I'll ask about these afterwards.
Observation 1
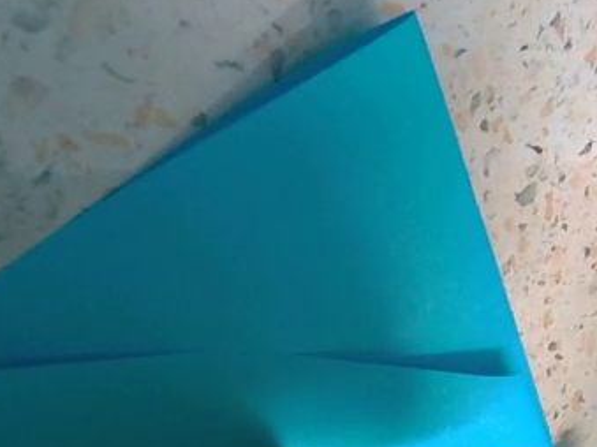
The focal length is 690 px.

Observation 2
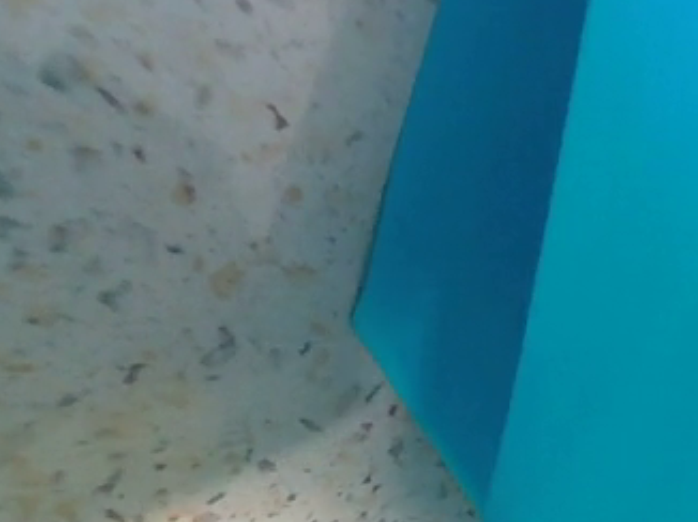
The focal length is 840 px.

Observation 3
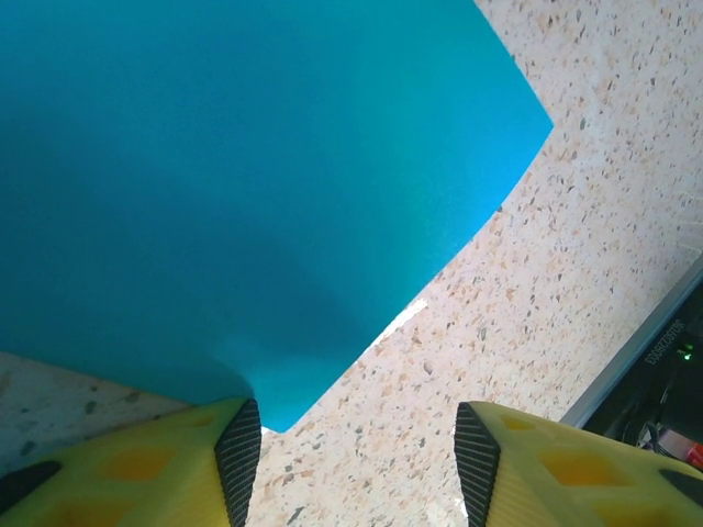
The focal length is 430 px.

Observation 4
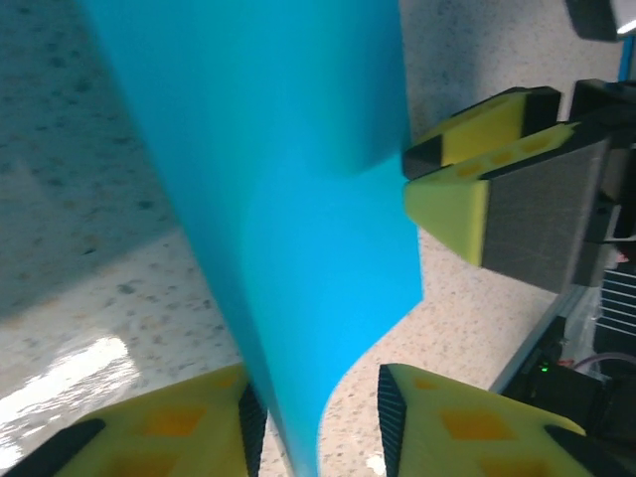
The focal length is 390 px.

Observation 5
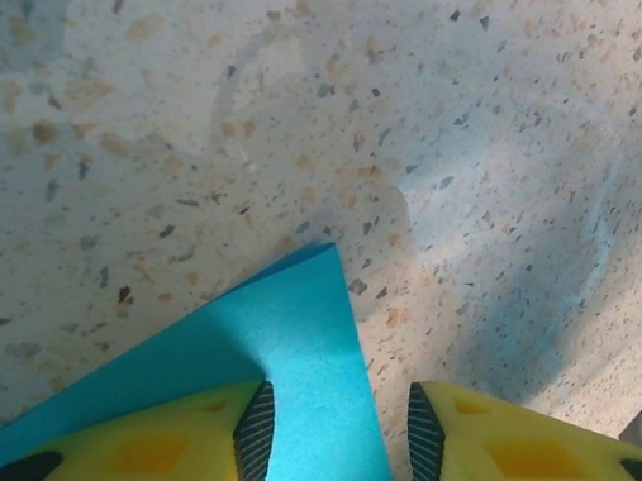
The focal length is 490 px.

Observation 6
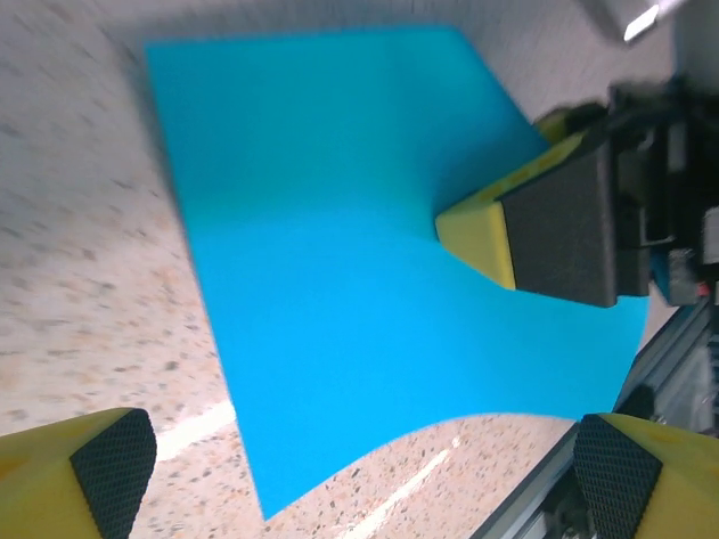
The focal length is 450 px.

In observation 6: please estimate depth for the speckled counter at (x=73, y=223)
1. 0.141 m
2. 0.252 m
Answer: 1. 0.141 m
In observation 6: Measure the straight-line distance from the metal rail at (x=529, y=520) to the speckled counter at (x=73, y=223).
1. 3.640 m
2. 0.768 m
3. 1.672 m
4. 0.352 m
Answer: 4. 0.352 m
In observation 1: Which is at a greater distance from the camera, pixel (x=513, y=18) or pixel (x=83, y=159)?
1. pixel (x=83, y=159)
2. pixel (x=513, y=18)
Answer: 2. pixel (x=513, y=18)
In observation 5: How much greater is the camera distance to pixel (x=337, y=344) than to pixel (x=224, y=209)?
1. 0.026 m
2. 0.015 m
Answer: 1. 0.026 m
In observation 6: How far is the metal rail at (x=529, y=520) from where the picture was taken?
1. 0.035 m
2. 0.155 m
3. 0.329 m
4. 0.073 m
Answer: 3. 0.329 m
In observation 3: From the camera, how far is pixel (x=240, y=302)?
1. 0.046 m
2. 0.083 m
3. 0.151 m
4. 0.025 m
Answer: 2. 0.083 m
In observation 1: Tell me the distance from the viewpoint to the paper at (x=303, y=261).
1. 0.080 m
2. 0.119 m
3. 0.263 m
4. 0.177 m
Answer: 1. 0.080 m
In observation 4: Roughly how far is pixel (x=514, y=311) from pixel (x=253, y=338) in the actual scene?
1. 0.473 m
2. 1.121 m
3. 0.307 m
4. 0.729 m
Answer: 3. 0.307 m
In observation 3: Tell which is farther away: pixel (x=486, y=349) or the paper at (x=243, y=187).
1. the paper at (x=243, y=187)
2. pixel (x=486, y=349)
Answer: 2. pixel (x=486, y=349)
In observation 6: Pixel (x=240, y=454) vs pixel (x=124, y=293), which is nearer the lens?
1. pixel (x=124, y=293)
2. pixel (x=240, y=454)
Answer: 1. pixel (x=124, y=293)
